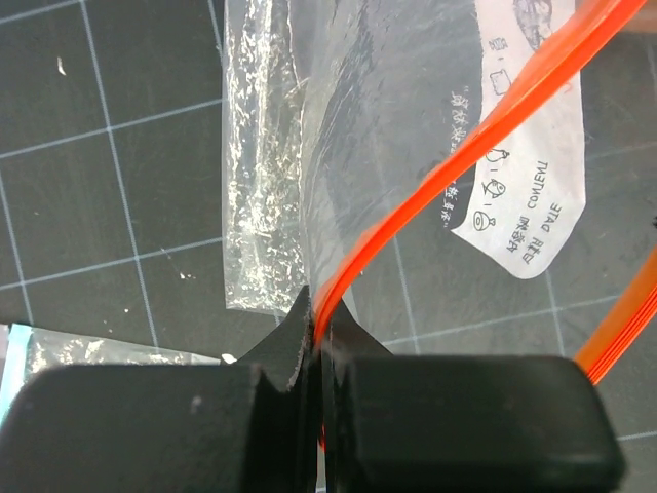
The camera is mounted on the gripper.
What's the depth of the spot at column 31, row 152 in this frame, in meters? 0.332 m.
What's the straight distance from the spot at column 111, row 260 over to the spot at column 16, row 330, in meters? 0.101 m.
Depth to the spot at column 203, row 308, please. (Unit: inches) 12.9 in.
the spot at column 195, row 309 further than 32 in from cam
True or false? False.
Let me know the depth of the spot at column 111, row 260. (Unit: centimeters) 33.1 cm.
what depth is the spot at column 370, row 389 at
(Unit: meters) 0.033 m.
